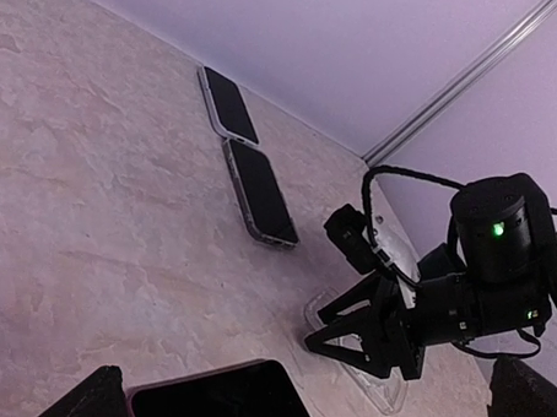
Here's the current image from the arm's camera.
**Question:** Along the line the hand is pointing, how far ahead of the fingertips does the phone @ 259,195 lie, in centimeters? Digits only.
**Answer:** 37.6

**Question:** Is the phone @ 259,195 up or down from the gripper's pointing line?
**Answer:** down

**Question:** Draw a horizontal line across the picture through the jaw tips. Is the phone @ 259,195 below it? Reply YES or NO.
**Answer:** NO.

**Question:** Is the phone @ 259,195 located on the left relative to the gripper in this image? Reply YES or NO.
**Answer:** YES.

